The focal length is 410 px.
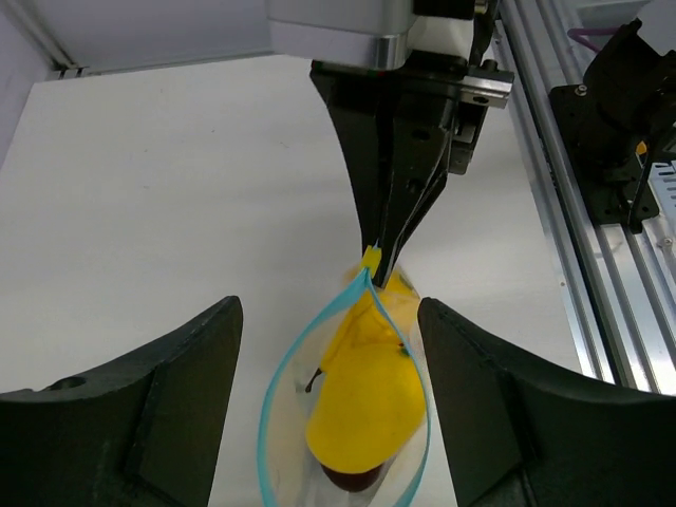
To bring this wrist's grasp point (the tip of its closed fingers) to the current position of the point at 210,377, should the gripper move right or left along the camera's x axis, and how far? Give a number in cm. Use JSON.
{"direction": "left", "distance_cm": 3.2}

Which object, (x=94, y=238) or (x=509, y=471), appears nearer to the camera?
(x=509, y=471)

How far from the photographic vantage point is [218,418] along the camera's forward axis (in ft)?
0.383

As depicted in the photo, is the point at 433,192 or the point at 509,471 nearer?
the point at 509,471

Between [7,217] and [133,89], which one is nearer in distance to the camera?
[7,217]

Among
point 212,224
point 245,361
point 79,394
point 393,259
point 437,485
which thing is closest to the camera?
point 79,394

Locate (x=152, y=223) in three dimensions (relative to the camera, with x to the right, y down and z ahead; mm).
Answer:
(-231, -42, 506)

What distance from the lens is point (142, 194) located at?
1.726 feet

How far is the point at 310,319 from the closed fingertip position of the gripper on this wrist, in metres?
0.291

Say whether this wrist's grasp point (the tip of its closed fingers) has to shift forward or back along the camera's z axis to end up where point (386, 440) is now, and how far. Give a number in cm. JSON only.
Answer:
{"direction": "forward", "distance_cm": 9.8}

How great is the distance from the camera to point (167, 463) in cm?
8.2

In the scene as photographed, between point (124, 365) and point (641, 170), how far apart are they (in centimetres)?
55.5

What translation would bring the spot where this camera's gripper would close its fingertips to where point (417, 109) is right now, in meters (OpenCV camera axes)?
(0.031, -0.075, 0.004)

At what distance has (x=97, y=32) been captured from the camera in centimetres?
64.9

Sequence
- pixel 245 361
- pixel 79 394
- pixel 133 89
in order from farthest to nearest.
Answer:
pixel 133 89 → pixel 245 361 → pixel 79 394

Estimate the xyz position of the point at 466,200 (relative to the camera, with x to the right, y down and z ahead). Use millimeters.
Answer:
(148, -67, 480)

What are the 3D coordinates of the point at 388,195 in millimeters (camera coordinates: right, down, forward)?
(24, -30, 202)

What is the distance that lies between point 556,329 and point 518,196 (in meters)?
0.157

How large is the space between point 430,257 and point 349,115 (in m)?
0.310

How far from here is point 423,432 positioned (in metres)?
0.382

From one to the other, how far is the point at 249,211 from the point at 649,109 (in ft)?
1.379

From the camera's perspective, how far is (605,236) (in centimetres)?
44.7

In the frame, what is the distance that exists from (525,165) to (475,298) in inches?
7.29

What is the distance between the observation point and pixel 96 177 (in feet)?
1.787

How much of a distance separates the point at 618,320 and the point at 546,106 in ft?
0.931

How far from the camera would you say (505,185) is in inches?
19.07

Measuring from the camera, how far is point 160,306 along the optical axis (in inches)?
18.04
